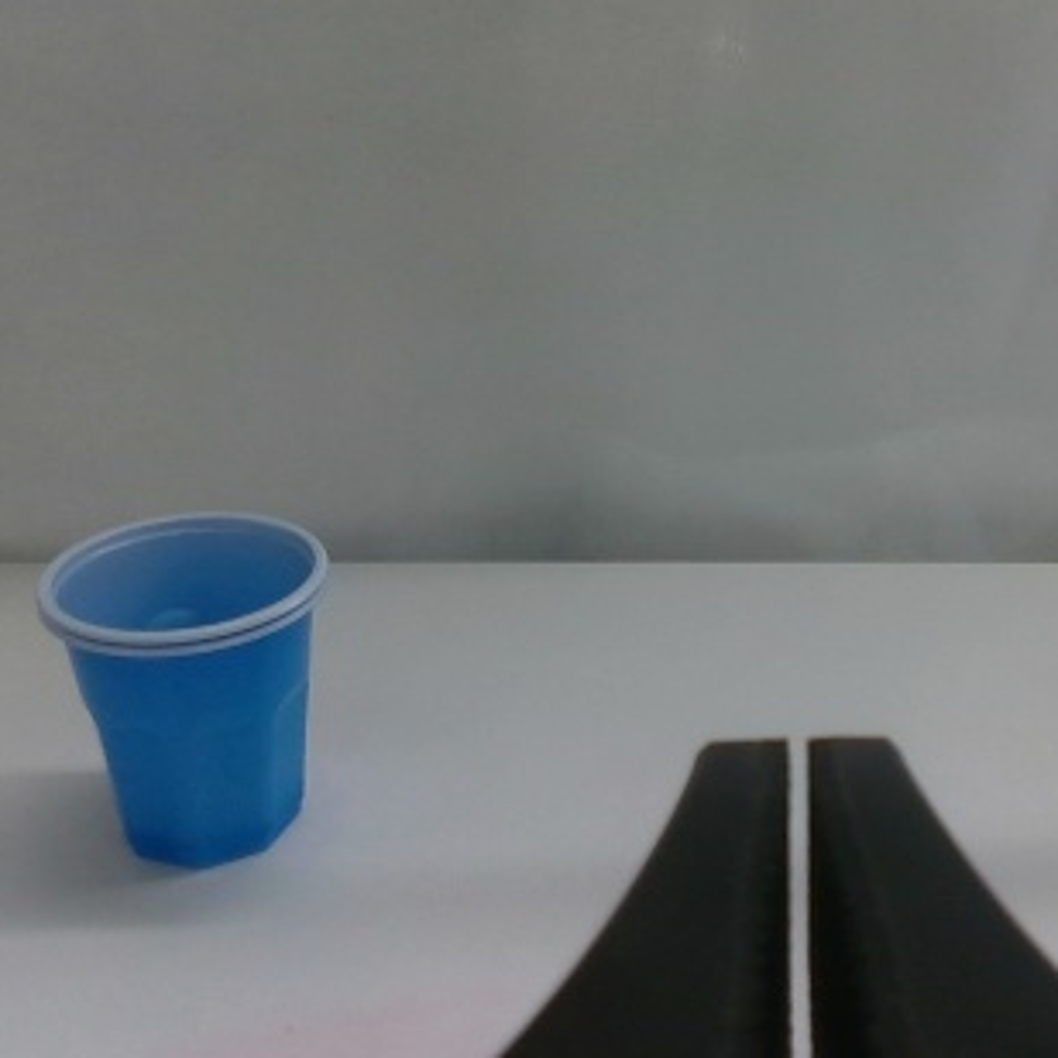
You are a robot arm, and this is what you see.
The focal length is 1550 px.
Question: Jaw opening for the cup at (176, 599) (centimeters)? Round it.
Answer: About 6 centimeters.

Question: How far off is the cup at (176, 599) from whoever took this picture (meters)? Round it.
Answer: I'd estimate 0.45 meters.

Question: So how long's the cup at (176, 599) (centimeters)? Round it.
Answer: 9 centimeters, roughly.

